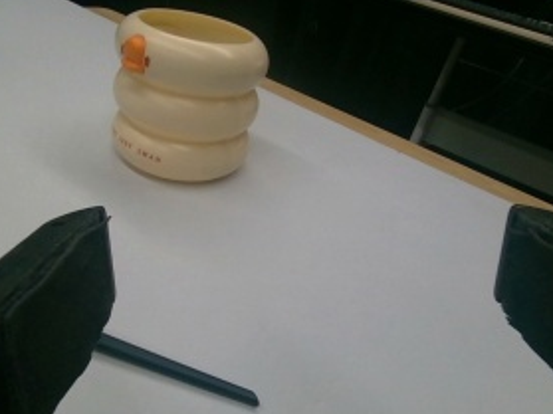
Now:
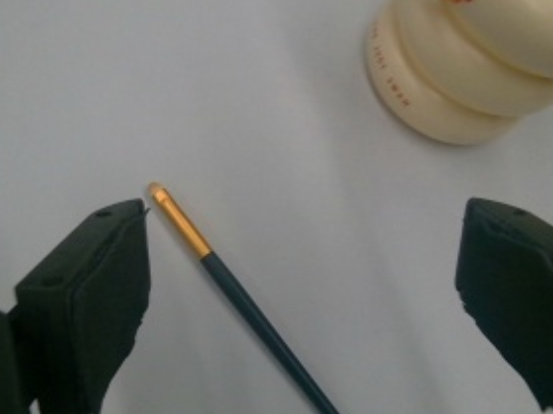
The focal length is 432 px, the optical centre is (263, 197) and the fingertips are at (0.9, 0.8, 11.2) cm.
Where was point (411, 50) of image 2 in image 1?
[142, 123]
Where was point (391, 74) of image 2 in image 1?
[138, 146]
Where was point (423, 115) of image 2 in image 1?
[176, 165]
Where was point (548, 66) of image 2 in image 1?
[231, 87]
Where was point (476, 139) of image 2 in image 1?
[225, 166]
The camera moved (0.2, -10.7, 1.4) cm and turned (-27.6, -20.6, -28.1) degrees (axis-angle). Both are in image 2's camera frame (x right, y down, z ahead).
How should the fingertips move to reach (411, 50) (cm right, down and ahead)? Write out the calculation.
Match in image 1: (142, 123)
Lens distortion: small
With the camera's turn undone = (142, 123) rotated by (27.6, 20.6, 28.1) degrees = (408, -144)
Disparity in y = -144 − 50 = -194 px
Pixels from centre = -144 − 197 = -341 px
Depth = (focal length × move down − pixels from centre × move ahead) ÷ disparity = (432 × (-10.7) − (-341) × 1.4) ÷ (-194) = (-4622.4 − (-477.4)) ÷ (-194) = -4145 ÷ (-194) = 21.4 cm
Right of the camera = (x − centre x) × depth ÷ focal length = (411 − 263) × 21.4 ÷ 432 = 7.3 cm
Down from the camera = (y − centre y) × depth ÷ focal length = (50 − 197) × 21.4 ÷ 432 = -7.3 cm
Offset = (right, down, depth) − fingertips = (7.3, -7.3, 21.4) − (0.9, 0.8, 11.2) = (6.4, -8.1, 10.2) cm
Between the fingers? no
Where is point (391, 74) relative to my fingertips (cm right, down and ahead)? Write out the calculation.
Match in image 1: (138, 146)
Lens distortion: small
With the camera's turn undone = (138, 146) rotated by (27.6, 20.6, 28.1) degrees = (389, -113)
Disparity in y = -113 − 74 = -187 px
Pixels from centre = -113 − 197 = -310 px
Depth = (focal length × move down − pixels from centre × move ahead) ÷ disparity = (432 × (-10.7) − (-310) × 1.4) ÷ (-187) = (-4622.4 − (-434)) ÷ (-187) = -4188.4 ÷ (-187) = 22.4 cm
Right of the camera = (x − centre x) × depth ÷ focal length = (391 − 263) × 22.4 ÷ 432 = 6.6 cm
Down from the camera = (y − centre y) × depth ÷ focal length = (74 − 197) × 22.4 ÷ 432 = -6.4 cm
Offset = (right, down, depth) − fingertips = (6.6, -6.4, 22.4) − (0.9, 0.8, 11.2) = (5.7, -7.2, 11.2) cm
Between the fingers? no
